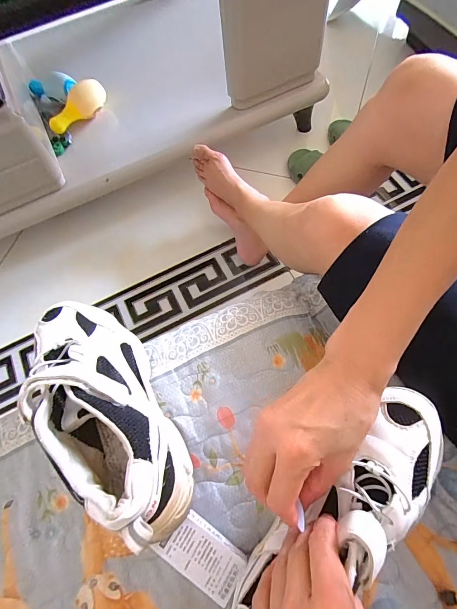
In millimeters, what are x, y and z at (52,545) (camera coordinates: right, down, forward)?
(-160, 220, 292)

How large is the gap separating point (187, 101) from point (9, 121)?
3.643 feet

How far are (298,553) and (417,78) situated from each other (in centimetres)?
48.9

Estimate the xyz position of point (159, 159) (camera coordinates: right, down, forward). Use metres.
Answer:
(-0.164, -0.344, 0.775)

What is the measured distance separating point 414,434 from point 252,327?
183mm

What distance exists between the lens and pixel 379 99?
0.413m

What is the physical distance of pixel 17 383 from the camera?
71.5 centimetres

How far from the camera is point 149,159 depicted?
2.504 ft

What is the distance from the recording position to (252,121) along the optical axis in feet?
2.649

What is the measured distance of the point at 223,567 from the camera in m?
0.262

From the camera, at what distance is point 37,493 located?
305 millimetres

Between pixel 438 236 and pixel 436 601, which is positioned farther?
pixel 436 601

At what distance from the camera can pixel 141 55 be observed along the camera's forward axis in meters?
1.193

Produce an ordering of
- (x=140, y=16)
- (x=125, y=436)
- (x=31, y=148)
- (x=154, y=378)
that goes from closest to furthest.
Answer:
(x=125, y=436)
(x=154, y=378)
(x=31, y=148)
(x=140, y=16)

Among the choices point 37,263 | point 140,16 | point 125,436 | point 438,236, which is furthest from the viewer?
point 140,16

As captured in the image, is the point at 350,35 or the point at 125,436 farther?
the point at 350,35

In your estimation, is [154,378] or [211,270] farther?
[211,270]

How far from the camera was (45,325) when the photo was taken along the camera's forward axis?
329mm

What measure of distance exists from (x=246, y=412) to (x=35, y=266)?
691mm

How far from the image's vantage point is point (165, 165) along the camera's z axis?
787 mm

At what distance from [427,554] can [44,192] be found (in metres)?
0.858

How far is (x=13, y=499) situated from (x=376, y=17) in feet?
5.021

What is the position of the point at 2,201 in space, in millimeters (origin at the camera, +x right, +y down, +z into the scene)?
(-469, -214, 687)
